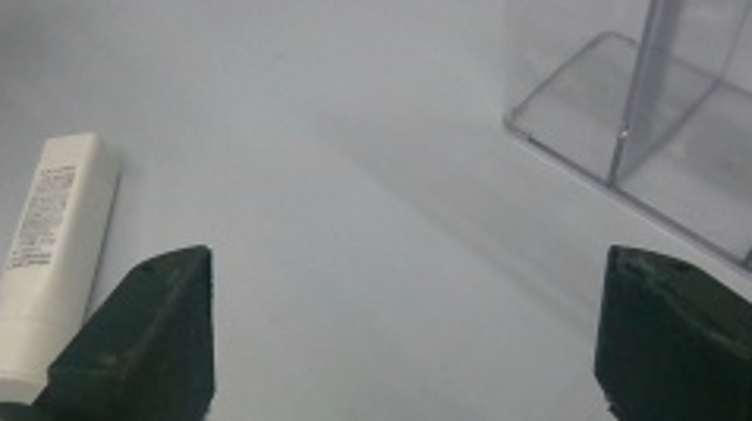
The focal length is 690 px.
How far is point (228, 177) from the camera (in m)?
0.228
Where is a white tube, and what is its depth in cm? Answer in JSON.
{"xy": [42, 293], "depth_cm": 18.7}
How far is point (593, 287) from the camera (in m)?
0.185
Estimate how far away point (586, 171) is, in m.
0.206
